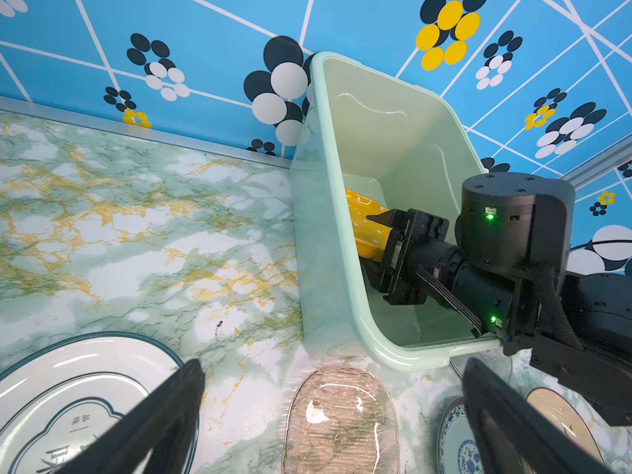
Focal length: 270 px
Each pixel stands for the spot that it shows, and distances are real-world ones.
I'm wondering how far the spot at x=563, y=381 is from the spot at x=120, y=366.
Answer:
15.4 in
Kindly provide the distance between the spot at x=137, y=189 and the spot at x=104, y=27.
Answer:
7.2 in
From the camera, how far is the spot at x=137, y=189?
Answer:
14.5 in
